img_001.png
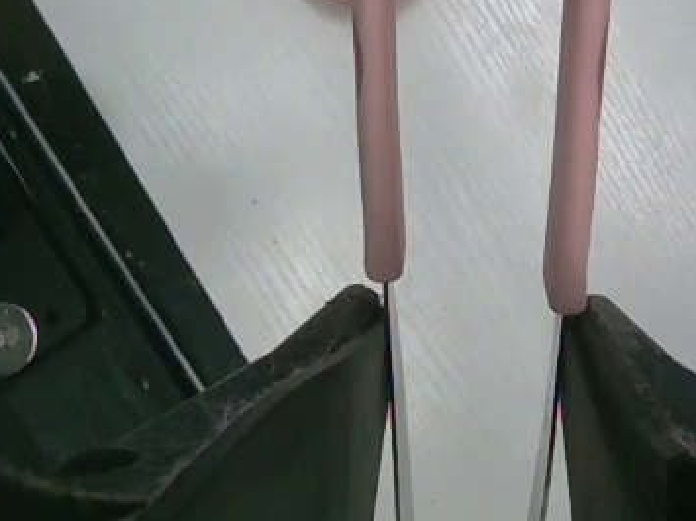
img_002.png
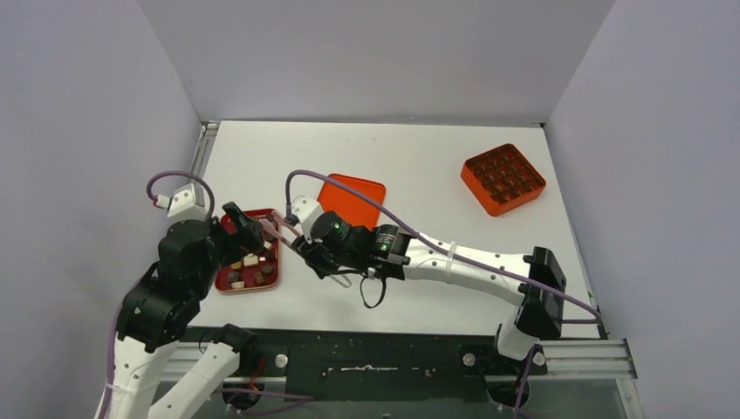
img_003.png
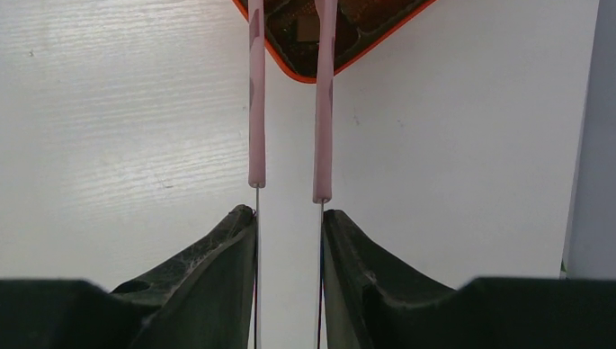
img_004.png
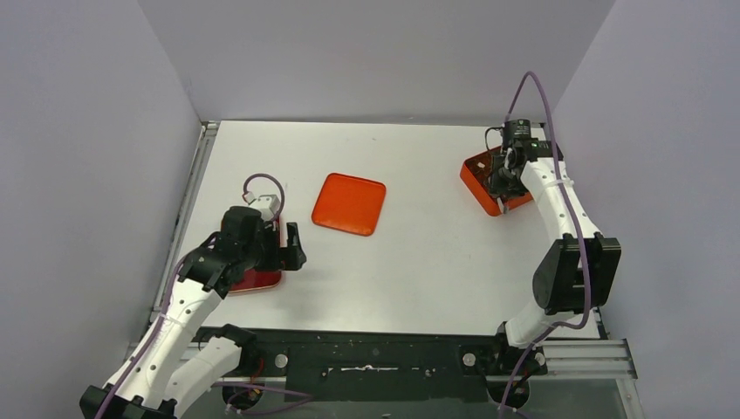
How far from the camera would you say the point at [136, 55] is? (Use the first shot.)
36.3 centimetres
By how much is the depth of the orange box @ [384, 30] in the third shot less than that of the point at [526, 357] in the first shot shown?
11.7 centimetres
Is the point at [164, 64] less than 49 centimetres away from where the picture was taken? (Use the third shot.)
yes
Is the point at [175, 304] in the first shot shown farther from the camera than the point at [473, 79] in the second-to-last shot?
yes
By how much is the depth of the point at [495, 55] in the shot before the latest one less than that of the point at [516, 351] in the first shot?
4.5 centimetres
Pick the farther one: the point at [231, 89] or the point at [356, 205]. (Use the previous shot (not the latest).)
the point at [356, 205]
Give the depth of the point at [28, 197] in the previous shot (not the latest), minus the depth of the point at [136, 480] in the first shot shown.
21.7 centimetres
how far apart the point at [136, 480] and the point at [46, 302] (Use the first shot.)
31.5 centimetres
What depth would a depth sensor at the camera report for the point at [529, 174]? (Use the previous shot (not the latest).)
33.3 centimetres
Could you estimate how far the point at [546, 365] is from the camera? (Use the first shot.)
33.2 centimetres
